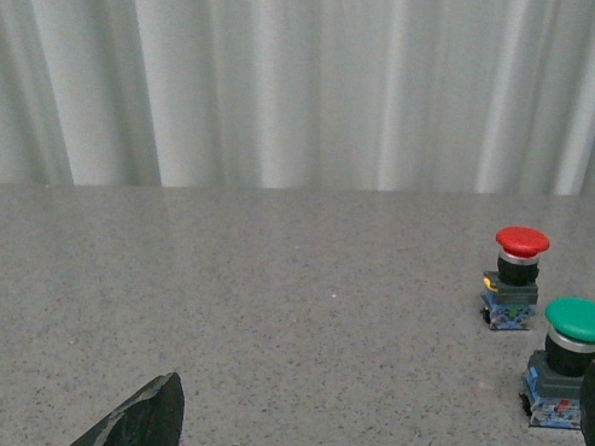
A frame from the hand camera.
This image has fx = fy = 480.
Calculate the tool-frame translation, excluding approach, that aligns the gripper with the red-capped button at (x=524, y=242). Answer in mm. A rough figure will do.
Right by 133 mm and down by 79 mm.
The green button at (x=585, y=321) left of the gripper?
No.
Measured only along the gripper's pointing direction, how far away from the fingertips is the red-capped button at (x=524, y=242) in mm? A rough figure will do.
238 mm.
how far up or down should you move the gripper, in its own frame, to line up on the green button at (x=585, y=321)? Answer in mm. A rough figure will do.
Down by 79 mm.
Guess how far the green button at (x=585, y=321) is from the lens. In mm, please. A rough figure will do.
261 mm.
